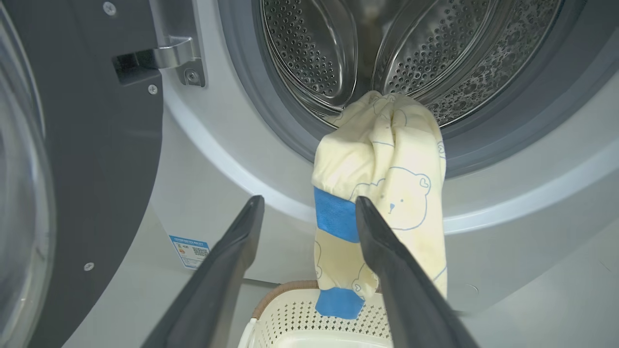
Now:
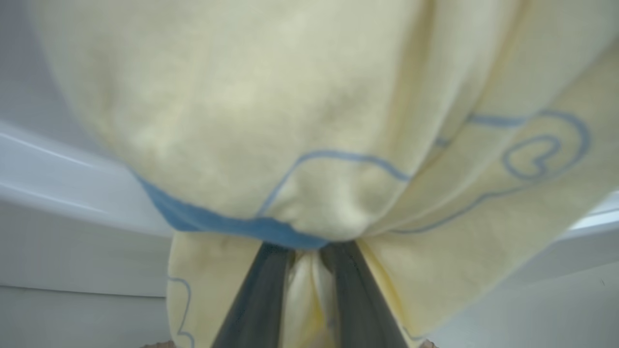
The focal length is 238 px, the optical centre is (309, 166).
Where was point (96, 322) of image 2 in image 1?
[263, 294]
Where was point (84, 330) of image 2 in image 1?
[257, 298]
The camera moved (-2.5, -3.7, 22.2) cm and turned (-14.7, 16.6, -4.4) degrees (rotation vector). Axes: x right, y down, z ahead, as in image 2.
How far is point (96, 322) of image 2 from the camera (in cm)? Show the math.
In image 1: (263, 294)
Lens distortion: too large to triangulate
Depth ≈ 21.3 cm
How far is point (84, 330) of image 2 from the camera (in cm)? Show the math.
In image 1: (257, 298)
Lens distortion: too large to triangulate
Depth ≈ 20.7 cm
